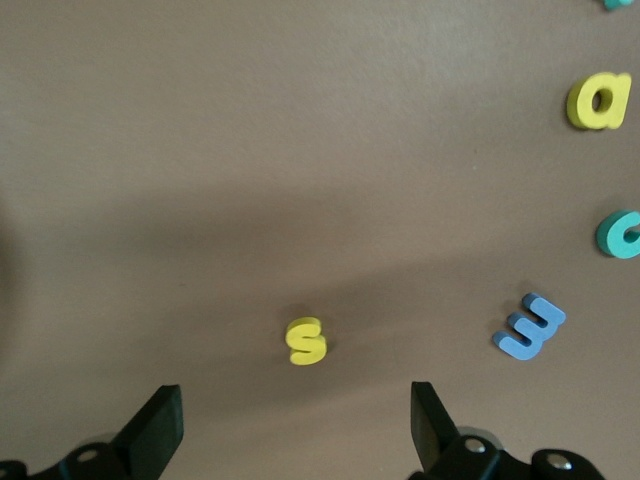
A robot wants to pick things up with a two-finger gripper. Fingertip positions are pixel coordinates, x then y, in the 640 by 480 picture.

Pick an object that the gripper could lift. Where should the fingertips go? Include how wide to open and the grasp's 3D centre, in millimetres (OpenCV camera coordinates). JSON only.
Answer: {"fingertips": [[485, 375], [571, 274]], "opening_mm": 74, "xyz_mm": [115, 46, 218]}

